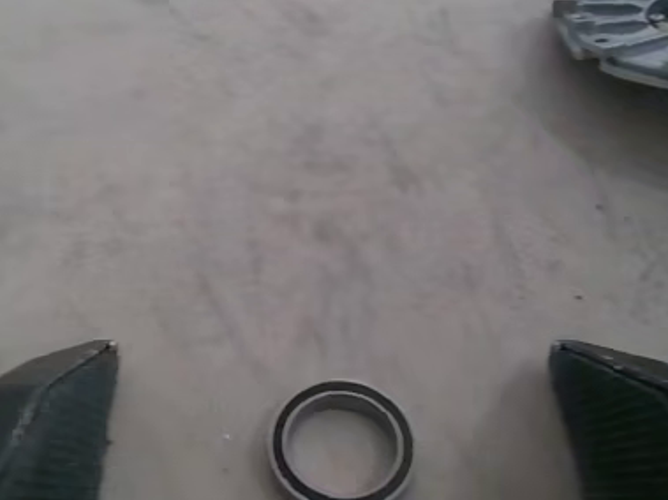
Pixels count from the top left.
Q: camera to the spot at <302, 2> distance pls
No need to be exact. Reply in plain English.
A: Somewhere near 19 cm.
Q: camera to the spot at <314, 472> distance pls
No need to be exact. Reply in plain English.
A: Somewhere near 10 cm.
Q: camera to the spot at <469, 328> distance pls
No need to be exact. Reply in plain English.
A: Somewhere near 12 cm.
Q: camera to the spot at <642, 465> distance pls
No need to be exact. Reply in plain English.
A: Somewhere near 8 cm.
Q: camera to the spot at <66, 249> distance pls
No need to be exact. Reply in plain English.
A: Somewhere near 13 cm.
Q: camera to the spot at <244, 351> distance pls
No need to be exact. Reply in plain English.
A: Somewhere near 11 cm.
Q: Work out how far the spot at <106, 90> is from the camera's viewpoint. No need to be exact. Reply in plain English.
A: Depth: 16 cm.
